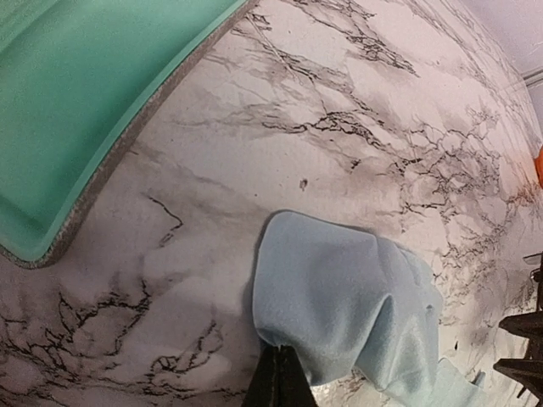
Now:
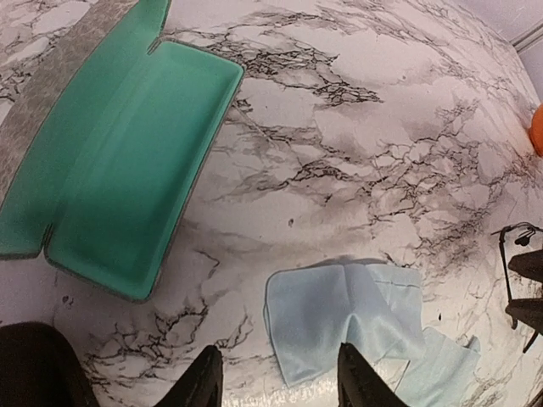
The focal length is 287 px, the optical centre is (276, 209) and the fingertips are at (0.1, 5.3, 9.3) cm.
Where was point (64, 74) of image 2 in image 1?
out of view
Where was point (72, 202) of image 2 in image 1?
out of view
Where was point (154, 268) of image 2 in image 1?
[65, 209]
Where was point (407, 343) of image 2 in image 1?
[425, 378]
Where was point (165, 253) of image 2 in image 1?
[88, 188]
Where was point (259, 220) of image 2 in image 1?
[257, 170]
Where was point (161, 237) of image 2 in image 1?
[89, 162]
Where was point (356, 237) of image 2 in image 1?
[385, 226]
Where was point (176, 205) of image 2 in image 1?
[124, 116]
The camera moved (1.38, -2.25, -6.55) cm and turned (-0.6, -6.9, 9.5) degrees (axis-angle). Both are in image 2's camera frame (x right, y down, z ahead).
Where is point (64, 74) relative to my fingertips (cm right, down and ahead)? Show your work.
Match in image 1: out of view, so can't triangulate
Estimated depth ≈ 7.5 cm
Right of the camera ≈ -7.6 cm
Down from the camera ≈ -4.8 cm
Offset = (right, down, depth) − fingertips = (-7.6, -4.8, 7.5) − (0.1, 5.3, 9.3) = (-7.7, -10.1, -1.8) cm
Between the fingers? no
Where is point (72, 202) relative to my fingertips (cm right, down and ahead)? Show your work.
Match in image 1: out of view, so can't triangulate
Estimated depth ≈ 13.1 cm
Right of the camera ≈ -11.3 cm
Down from the camera ≈ -0.4 cm
Offset = (right, down, depth) − fingertips = (-11.3, -0.4, 13.1) − (0.1, 5.3, 9.3) = (-11.4, -5.7, 3.8) cm
Between the fingers? no
